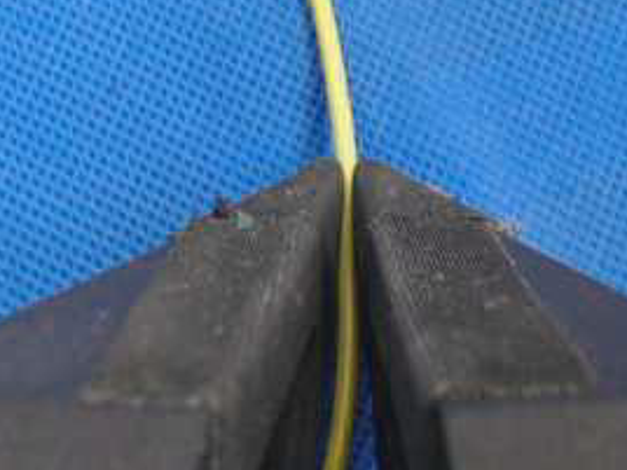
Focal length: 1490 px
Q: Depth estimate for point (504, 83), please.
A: Around 5.8 inches
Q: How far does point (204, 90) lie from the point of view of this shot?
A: Around 5.7 inches
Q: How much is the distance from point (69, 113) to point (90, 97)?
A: Around 0.1 inches
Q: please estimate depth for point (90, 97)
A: Around 5.6 inches
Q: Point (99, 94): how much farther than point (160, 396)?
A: Around 2.5 inches
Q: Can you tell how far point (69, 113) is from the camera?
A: Around 5.6 inches
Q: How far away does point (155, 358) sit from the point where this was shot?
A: Around 3.4 inches
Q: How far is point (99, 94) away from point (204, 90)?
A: Around 0.4 inches
